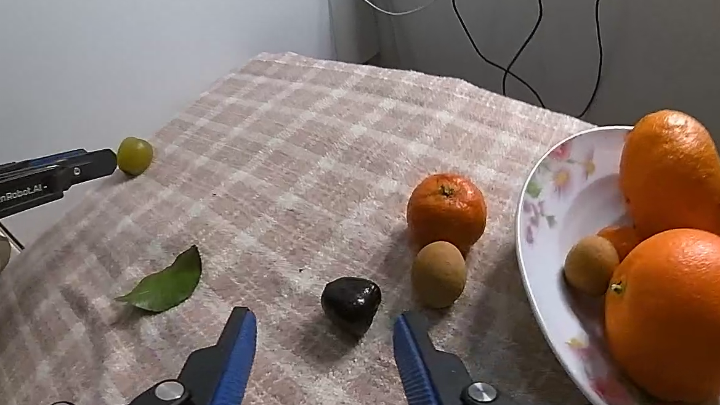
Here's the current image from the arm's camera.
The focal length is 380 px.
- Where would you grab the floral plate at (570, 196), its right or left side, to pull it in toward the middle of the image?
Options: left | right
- left
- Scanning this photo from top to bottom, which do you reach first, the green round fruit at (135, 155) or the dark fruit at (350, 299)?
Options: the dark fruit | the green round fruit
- the green round fruit
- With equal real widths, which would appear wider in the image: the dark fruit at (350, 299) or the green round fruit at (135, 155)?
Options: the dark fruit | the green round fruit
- the dark fruit
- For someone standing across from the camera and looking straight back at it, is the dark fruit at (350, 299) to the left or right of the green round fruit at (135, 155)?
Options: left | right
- left
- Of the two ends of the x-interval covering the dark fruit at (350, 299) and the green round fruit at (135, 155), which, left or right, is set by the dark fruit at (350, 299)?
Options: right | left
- right
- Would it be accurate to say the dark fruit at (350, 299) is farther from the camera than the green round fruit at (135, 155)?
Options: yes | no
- no
